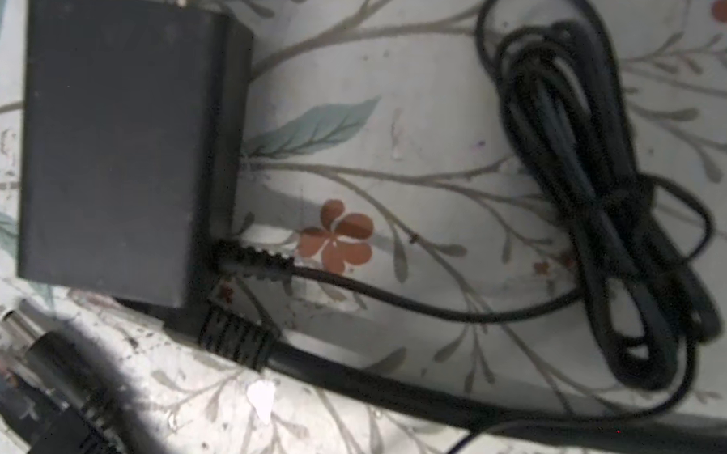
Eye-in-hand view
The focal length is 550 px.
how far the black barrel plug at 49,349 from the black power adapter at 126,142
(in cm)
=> 5.8 centimetres
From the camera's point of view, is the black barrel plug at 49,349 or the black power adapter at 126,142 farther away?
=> The black barrel plug
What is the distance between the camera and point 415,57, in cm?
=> 11.1 centimetres
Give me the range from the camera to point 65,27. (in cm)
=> 8.7 centimetres
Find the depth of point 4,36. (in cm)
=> 11.3 centimetres
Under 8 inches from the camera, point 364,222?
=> Yes
